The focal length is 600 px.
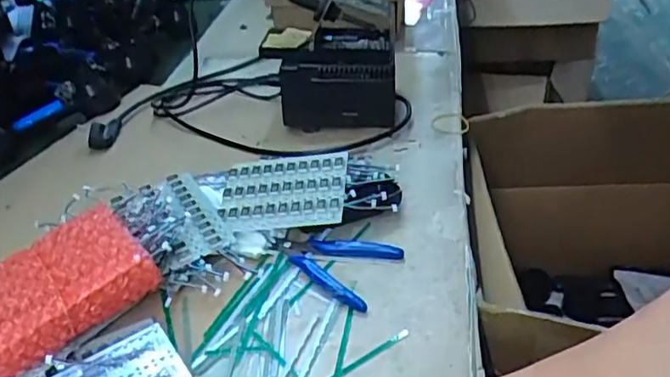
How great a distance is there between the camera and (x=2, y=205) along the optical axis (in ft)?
2.314

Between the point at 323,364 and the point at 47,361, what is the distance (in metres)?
0.212

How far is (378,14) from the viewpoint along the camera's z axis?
0.715 m

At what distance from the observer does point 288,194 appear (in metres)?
0.603

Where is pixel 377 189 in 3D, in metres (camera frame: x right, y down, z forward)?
(0.043, 0.001, 0.606)

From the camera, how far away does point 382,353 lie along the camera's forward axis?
0.471m

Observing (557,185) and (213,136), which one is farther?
(557,185)

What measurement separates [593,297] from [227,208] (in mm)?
679

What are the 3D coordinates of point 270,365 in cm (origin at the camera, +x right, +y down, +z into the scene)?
(-5.0, 13.9, 47.2)

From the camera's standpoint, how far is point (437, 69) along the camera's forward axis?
858mm

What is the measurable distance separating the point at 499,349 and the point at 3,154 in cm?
69.0

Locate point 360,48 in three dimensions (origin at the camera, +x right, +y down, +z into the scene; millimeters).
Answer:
(32, -174, 748)

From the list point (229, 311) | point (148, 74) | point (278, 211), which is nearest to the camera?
point (229, 311)

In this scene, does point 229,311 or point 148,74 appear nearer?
point 229,311

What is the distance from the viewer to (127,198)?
0.619m

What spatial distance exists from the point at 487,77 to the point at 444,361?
1.333 metres

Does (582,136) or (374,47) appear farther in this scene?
(582,136)

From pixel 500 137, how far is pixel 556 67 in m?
1.062

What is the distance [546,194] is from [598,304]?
20.9 centimetres

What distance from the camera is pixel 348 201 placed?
59.3 cm

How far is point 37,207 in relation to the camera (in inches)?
28.92

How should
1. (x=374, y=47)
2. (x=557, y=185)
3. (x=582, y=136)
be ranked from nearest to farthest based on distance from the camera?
(x=374, y=47) < (x=582, y=136) < (x=557, y=185)

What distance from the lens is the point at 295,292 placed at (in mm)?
540
